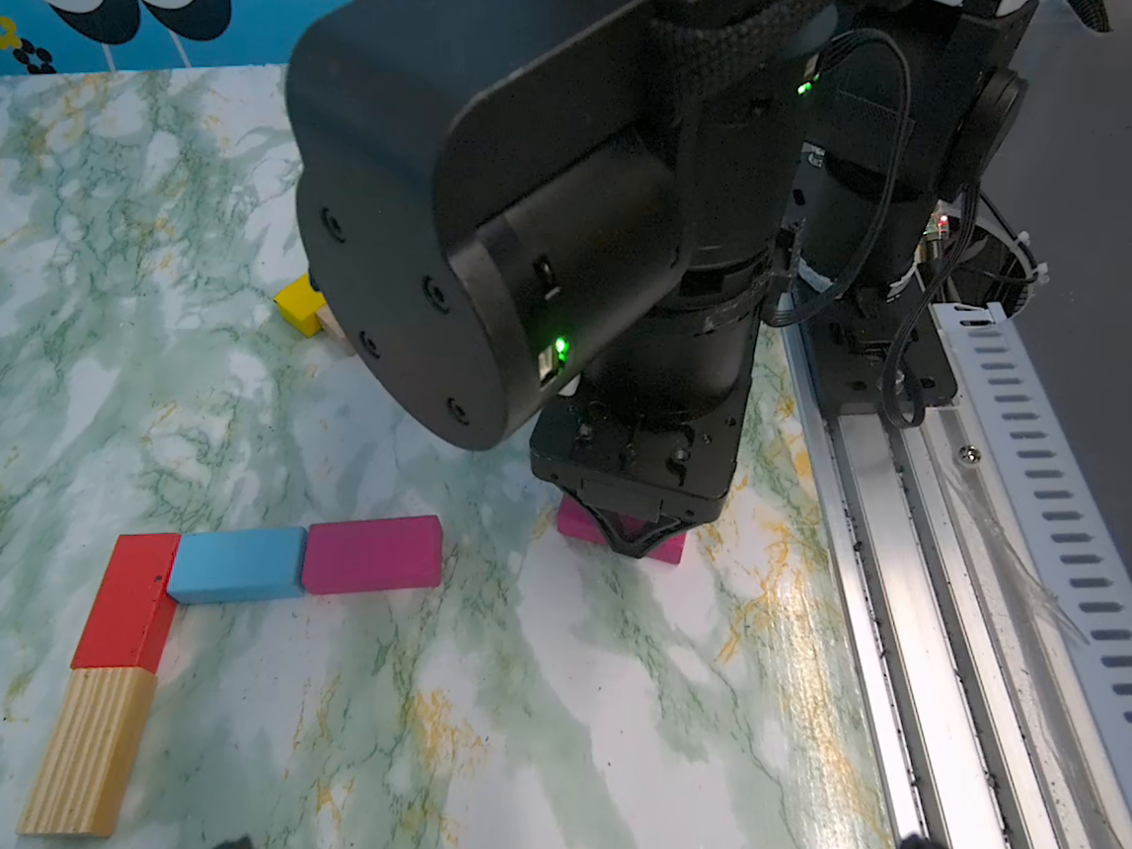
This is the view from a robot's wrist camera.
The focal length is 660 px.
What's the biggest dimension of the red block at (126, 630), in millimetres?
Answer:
Around 58 mm.
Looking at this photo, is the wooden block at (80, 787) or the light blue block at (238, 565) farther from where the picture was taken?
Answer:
The light blue block.
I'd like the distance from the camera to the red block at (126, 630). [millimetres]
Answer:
Around 288 mm.
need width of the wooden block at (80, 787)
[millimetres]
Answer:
Around 33 mm.
